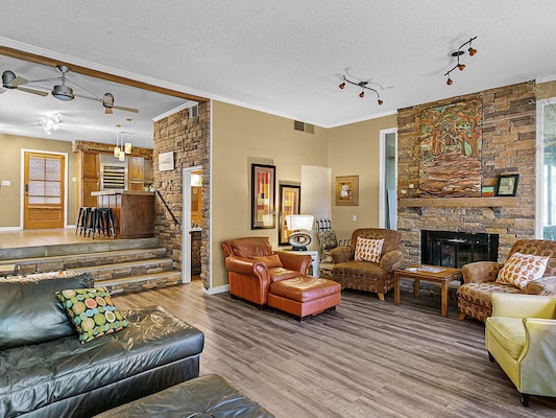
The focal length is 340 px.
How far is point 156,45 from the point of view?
12.2 feet

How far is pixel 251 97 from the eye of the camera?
18.3 feet

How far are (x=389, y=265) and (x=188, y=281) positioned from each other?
11.7 ft

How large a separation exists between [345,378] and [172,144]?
529 centimetres

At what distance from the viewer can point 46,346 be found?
227 centimetres

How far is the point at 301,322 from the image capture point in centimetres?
416

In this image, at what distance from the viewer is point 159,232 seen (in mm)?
6890

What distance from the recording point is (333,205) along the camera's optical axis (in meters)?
7.28

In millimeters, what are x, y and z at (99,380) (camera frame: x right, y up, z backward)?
(-1111, -1069, -2096)

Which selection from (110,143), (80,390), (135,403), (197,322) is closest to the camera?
(135,403)

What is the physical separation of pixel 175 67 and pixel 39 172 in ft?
23.4

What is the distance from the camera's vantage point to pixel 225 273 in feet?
18.5

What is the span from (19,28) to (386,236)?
5447 mm

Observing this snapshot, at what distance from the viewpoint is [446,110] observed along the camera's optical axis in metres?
5.47

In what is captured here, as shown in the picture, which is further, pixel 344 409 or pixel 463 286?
pixel 463 286

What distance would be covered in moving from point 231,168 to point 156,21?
2.76 metres

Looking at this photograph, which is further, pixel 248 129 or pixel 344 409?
pixel 248 129

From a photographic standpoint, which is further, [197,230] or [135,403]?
[197,230]

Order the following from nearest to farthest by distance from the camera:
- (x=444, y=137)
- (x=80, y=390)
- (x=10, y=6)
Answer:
(x=80, y=390), (x=10, y=6), (x=444, y=137)

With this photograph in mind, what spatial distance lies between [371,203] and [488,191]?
1.98m

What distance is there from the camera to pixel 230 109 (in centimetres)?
572

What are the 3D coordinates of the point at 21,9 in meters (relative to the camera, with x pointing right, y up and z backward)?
(-2.31, 1.79, -3.04)

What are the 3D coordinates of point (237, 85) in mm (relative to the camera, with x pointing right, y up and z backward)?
(-599, 1817, -4991)
